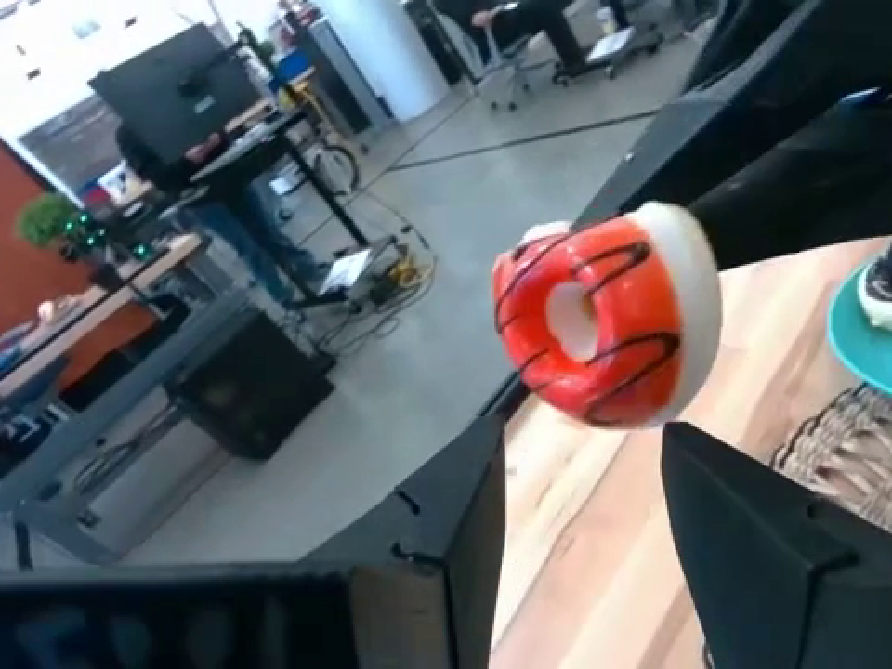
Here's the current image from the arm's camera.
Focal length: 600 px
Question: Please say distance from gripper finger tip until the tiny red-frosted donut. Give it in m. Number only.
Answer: 0.027

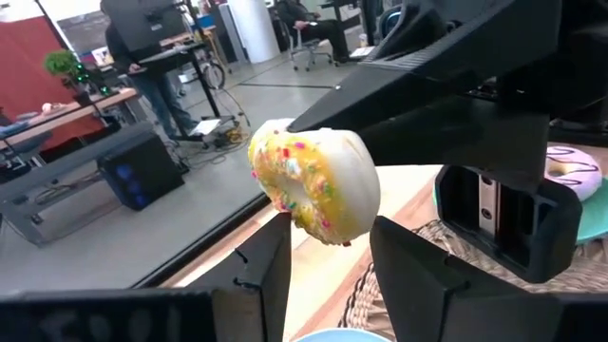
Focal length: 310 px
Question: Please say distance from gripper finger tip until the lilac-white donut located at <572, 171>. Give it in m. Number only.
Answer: 0.429

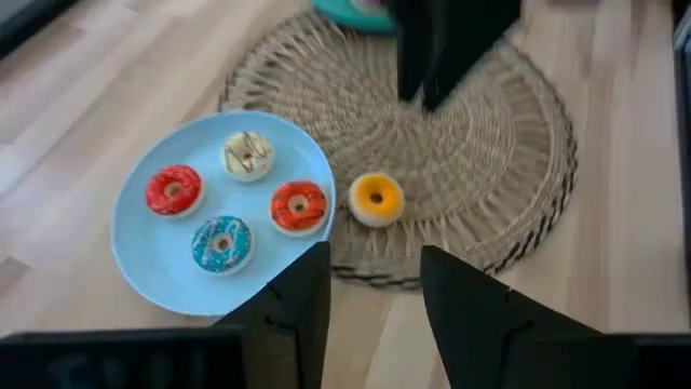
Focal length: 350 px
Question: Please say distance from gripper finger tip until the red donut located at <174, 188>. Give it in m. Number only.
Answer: 0.259

